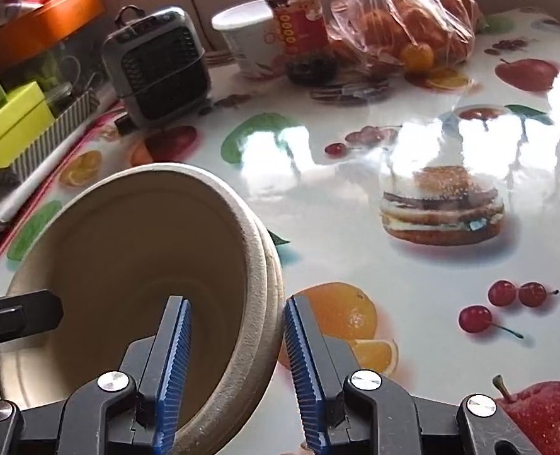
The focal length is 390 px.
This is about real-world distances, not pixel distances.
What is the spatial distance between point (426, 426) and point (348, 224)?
0.697 feet

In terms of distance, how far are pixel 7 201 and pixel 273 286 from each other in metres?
0.53

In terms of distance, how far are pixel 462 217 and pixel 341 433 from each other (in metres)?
0.22

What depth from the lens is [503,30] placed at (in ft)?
1.46

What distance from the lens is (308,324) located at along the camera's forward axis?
0.11 metres

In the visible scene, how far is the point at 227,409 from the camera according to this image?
98 mm

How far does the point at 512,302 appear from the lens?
0.20 meters

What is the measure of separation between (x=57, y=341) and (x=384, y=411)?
0.511 ft

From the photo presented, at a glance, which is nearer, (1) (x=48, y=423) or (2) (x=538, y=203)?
(1) (x=48, y=423)

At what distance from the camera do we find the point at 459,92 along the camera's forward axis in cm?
36.5

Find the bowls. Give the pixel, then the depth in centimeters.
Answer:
[121,258], 17.9 centimeters

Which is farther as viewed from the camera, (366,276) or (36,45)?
(36,45)

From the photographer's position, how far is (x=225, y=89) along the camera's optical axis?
0.51m

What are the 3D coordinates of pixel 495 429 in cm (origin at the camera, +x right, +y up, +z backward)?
(4.6, -4.2, -6.4)

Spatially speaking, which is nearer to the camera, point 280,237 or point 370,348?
point 370,348

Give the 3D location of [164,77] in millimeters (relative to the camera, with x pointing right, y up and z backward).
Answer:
(-134, 179, -422)

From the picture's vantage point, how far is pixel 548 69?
0.35 m

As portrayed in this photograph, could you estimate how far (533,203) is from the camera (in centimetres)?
24.4
